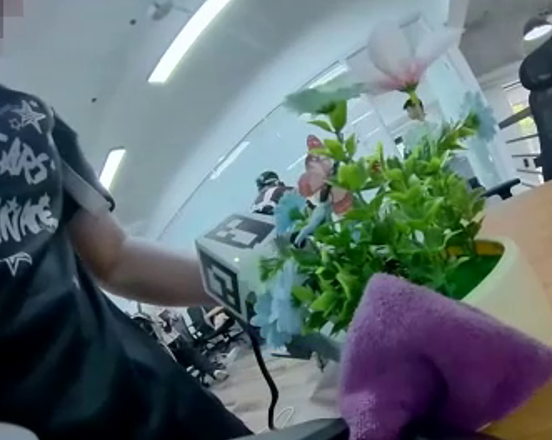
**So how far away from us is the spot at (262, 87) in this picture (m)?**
3.302 m from the camera.

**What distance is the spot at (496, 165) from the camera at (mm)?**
About 2044 mm from the camera.

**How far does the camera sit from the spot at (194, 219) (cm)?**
Around 451.0 cm.

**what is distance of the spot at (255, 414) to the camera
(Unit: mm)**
1698 mm from the camera.

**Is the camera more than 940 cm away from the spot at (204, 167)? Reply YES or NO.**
NO.

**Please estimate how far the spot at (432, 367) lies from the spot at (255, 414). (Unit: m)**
Looks like 2.194 m.

